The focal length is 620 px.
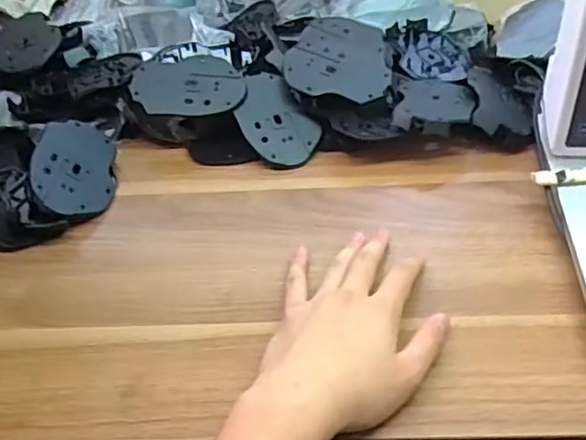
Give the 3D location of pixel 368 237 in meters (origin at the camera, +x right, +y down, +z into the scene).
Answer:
(0.060, 0.014, 0.494)

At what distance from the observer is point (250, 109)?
0.61 m

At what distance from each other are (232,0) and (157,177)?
1.088 ft

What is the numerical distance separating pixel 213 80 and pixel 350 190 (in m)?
0.19

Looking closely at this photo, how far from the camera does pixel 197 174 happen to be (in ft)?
1.95

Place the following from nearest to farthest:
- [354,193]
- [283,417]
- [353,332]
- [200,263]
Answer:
[283,417] → [353,332] → [200,263] → [354,193]

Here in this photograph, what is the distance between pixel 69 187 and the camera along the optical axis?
54.5cm

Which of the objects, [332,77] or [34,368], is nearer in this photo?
[34,368]

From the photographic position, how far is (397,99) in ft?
1.99

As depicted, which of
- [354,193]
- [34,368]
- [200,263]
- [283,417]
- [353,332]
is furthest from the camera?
[354,193]

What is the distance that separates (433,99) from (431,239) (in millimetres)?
166

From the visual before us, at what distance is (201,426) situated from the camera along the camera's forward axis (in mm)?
395

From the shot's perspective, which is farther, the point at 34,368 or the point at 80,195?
the point at 80,195

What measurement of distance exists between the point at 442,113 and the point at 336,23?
215mm

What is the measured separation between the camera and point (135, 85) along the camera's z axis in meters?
0.62

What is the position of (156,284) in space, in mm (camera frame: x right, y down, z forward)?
(-106, 50, 486)

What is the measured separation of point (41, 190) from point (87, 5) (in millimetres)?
532

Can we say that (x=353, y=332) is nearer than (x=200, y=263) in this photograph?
Yes

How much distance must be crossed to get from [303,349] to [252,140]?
27.4 centimetres

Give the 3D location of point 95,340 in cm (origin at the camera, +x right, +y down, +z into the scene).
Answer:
(-14.0, 8.6, 44.1)

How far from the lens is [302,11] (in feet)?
2.52

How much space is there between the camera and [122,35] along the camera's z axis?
0.76m

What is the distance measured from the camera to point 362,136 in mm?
582
